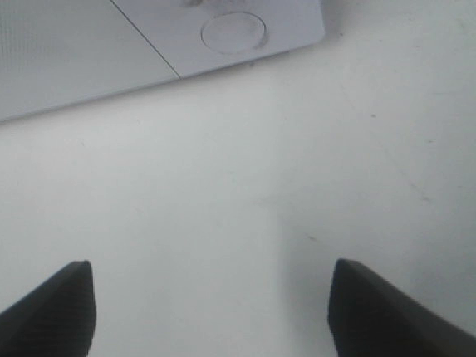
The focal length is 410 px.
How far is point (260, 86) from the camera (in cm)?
27.2
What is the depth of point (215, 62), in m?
0.26
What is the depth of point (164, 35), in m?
0.23
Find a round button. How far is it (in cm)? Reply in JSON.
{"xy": [235, 32], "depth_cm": 22.9}
